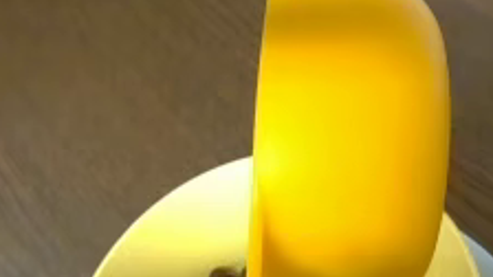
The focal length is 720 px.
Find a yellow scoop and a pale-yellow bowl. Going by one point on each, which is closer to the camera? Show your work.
Yellow scoop: at (351, 86), depth: about 10.3 cm
Pale-yellow bowl: at (185, 240), depth: about 24.2 cm
Comparison: 10.3 < 24.2
Closer: yellow scoop
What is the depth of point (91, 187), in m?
0.368
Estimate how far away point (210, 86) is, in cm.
39.4
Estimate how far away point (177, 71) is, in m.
0.410
